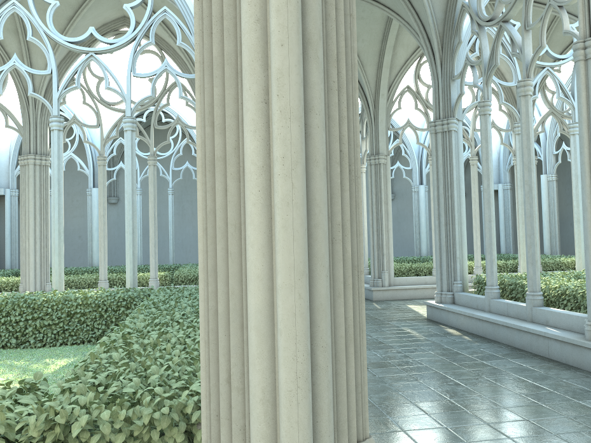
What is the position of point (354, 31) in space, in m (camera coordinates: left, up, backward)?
(-0.26, 0.84, -2.47)

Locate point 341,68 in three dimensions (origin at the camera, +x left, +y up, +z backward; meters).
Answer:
(-0.20, 0.65, -2.38)

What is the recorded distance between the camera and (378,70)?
15.6 metres

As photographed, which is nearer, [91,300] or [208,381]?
[208,381]

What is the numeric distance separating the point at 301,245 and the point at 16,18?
14.0 metres

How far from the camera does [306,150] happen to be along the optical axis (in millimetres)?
2207

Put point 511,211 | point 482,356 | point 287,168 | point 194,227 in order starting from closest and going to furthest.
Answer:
point 287,168 → point 482,356 → point 511,211 → point 194,227

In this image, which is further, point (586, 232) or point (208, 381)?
point (586, 232)

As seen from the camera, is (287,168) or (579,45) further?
(579,45)

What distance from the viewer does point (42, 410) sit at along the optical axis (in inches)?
105

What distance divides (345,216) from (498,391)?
4.51m

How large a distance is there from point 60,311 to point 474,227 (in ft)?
38.4

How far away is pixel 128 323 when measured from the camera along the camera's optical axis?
205 inches

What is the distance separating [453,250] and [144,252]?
1914 centimetres

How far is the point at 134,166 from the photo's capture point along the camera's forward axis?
415 inches

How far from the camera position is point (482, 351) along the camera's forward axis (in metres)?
8.17

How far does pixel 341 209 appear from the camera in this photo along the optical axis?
2.36m

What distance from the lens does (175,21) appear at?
1070 centimetres

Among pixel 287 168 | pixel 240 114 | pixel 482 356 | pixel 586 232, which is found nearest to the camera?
pixel 287 168

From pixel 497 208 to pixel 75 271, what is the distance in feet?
60.4

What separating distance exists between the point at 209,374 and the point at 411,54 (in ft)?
48.1

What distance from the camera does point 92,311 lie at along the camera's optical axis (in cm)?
931

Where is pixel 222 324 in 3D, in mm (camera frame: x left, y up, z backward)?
(289, -411, -2259)
